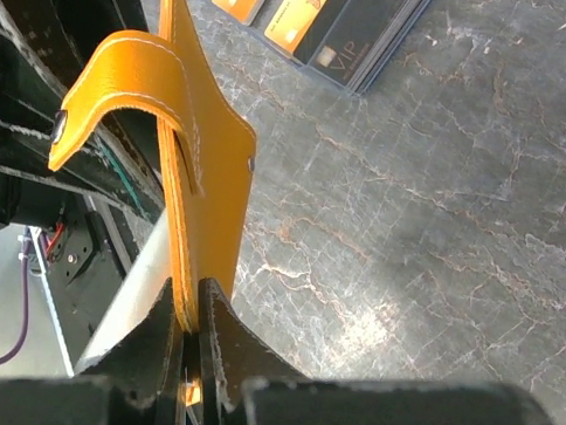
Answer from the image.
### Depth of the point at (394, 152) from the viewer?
32.5 cm

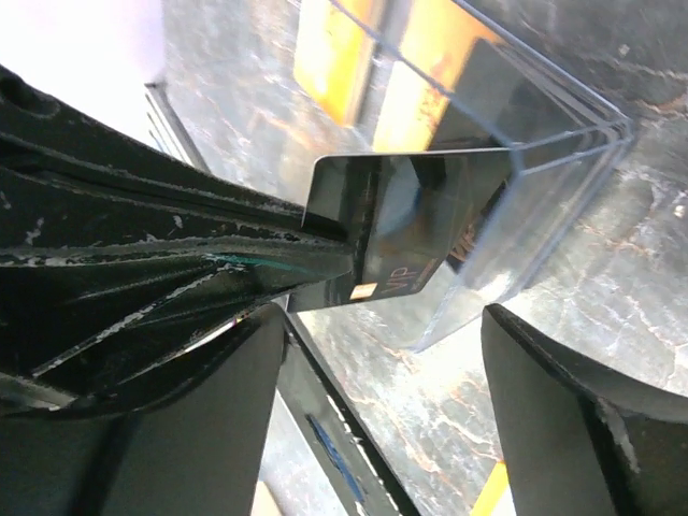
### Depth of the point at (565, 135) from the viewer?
15.5 cm

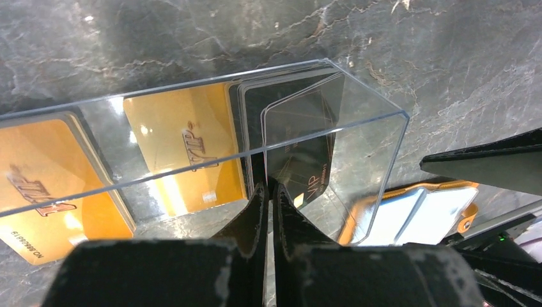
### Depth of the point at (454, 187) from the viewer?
28.4 cm

